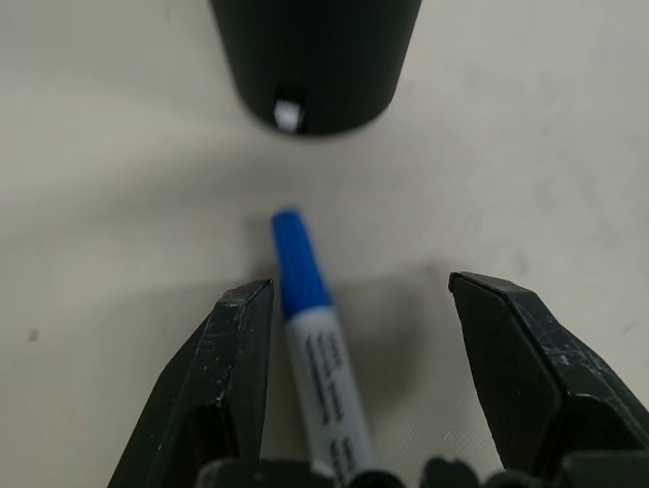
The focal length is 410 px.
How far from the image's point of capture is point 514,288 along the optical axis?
83mm

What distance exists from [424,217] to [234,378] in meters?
0.081

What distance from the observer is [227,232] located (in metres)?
0.120

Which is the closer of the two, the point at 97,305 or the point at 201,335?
the point at 201,335

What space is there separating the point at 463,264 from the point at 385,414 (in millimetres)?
48

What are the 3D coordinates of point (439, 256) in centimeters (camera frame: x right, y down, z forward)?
(3.4, 0.4, 11.9)

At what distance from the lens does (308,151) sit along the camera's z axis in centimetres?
13.4

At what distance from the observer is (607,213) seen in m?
0.131

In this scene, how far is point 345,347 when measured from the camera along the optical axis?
4.31 inches

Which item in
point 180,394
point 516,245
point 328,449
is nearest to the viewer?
point 180,394

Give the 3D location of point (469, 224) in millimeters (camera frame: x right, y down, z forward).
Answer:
(44, -6, 125)

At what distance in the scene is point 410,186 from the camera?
130 millimetres

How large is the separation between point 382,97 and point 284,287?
0.072 meters

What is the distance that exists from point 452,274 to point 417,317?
0.016m

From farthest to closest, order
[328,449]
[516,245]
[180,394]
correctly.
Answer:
[516,245]
[328,449]
[180,394]

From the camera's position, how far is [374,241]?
120 millimetres

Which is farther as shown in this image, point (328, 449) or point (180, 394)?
point (328, 449)

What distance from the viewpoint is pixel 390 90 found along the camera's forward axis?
0.136 meters

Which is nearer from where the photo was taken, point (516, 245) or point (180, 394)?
point (180, 394)

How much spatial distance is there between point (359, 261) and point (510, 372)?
53mm

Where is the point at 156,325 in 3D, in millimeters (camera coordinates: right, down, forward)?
(-45, 22, 107)

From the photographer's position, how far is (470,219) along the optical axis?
126 millimetres

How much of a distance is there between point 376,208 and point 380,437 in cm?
6.4
